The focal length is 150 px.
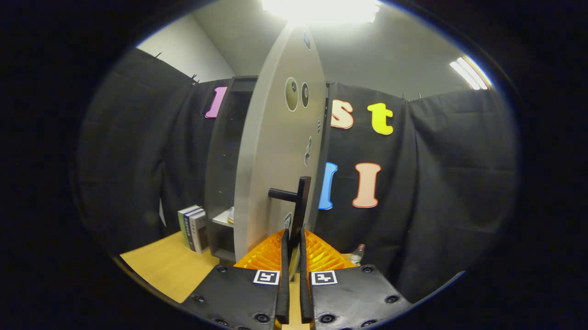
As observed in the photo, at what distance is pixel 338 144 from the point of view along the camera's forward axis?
0.882 m

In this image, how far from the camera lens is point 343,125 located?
87.8 cm

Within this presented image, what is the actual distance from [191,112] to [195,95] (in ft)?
0.685

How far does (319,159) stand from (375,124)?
27.41 inches

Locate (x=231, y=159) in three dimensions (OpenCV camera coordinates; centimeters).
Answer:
(-29.9, -6.0, 62.2)

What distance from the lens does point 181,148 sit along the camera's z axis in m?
0.846

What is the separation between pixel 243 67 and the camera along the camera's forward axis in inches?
72.51

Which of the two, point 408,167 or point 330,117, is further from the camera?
point 408,167

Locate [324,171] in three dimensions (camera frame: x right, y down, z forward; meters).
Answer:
(0.077, 0.001, 0.451)

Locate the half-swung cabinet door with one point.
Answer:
(275, 151)

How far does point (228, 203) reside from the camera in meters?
0.639

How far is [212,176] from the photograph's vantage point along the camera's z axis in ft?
1.579

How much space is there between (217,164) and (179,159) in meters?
0.657

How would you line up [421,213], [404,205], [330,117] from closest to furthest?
1. [330,117]
2. [421,213]
3. [404,205]

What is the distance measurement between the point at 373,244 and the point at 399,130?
0.917m

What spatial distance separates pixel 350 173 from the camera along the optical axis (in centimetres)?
87.0

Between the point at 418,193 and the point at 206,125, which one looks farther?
the point at 206,125

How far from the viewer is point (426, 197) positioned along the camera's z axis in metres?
0.649
